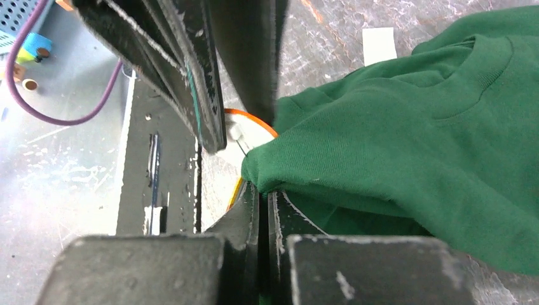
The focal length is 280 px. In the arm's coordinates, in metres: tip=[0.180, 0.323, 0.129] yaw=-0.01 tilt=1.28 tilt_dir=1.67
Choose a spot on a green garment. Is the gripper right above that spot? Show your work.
Green garment: pixel (382, 176)
Where the gripper would land: (265, 184)
Offset right in the picture ≈ 0.058 m
Offset up in the picture ≈ -0.006 m, ignoring height (the point only appears above the landing spot because of the viewpoint)
Picture right, in the arm's axes = (cos(yaw), sin(yaw)) = (cos(-0.01), sin(-0.01)) = (1.000, -0.010)
Picture up, in the arm's axes = (-sin(yaw), cos(yaw)) = (0.010, 1.000)
Move = offset right · picture right + offset up · picture up = 0.058 · (1.000, -0.010) + (-0.006) · (0.010, 1.000) = (0.058, -0.007) m
New position = tip + move = (0.180, 0.323) + (0.058, -0.007) = (0.238, 0.316) m
Length of the move = √(0.058² + (-0.007)²) = 0.058 m
Lined up (within 0.02 m)? 0.058 ≥ 0.02, so no
